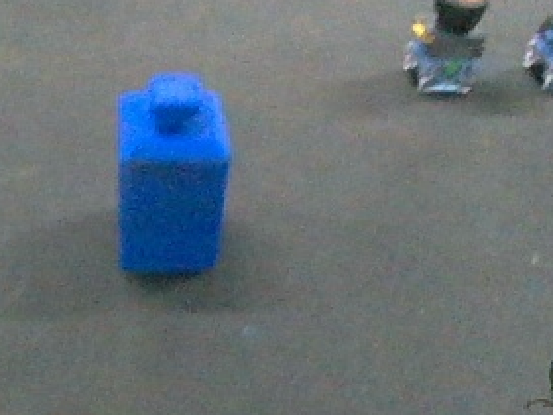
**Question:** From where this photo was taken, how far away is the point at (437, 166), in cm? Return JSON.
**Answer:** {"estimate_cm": 45.6}

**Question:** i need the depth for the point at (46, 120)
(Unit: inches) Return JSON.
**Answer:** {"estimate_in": 17.5}

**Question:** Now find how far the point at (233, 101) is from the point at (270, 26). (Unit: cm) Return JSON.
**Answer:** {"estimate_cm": 10.0}

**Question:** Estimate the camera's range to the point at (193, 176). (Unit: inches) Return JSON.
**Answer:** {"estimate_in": 12.9}

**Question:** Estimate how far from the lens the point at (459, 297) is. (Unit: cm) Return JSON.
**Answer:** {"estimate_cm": 38.4}

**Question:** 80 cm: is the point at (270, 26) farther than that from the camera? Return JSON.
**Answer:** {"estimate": false}

